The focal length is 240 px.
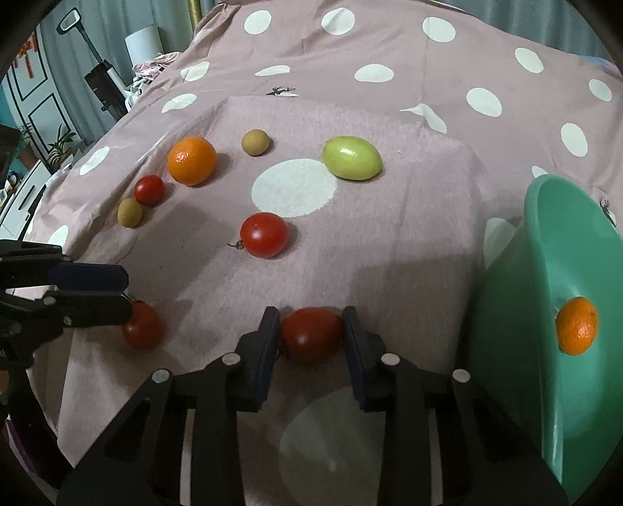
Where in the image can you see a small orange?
[577,326]

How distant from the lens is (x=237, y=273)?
0.148 metres

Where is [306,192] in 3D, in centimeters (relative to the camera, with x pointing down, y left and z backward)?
(-4.8, 0.5, -18.3)

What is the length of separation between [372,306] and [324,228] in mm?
66

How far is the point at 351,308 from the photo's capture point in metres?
0.115

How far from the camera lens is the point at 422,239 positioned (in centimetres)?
13.0

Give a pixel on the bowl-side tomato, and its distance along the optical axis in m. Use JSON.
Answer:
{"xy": [312, 335], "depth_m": 0.102}

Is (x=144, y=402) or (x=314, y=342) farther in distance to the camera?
(x=314, y=342)

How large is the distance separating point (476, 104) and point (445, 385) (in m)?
0.427

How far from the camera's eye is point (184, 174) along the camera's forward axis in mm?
176

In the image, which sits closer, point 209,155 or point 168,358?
point 168,358

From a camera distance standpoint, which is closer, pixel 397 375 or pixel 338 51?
pixel 397 375

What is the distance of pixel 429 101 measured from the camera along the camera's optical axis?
0.898ft

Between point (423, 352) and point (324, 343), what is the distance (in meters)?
0.044

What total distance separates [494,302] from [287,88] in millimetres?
377

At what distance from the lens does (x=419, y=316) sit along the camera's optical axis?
102mm

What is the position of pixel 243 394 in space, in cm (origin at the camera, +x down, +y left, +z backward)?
(4.6, 2.2, -6.6)

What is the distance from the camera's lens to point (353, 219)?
6.44 inches

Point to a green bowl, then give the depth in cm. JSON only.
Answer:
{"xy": [506, 311], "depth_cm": 6.2}

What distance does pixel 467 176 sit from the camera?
0.474ft
